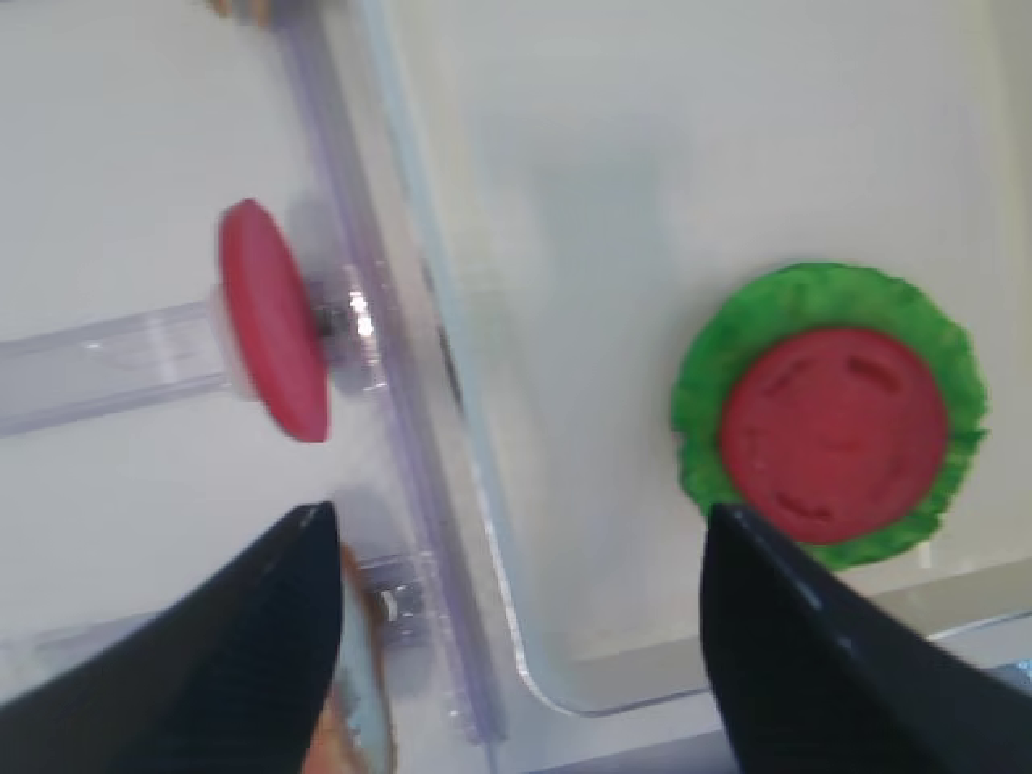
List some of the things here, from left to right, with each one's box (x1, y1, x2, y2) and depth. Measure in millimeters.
white plastic tray: [0, 0, 495, 771]; 287 mm
white plastic tray: [364, 0, 1032, 714]; 304 mm
red and green round toy: [672, 263, 987, 569]; 291 mm

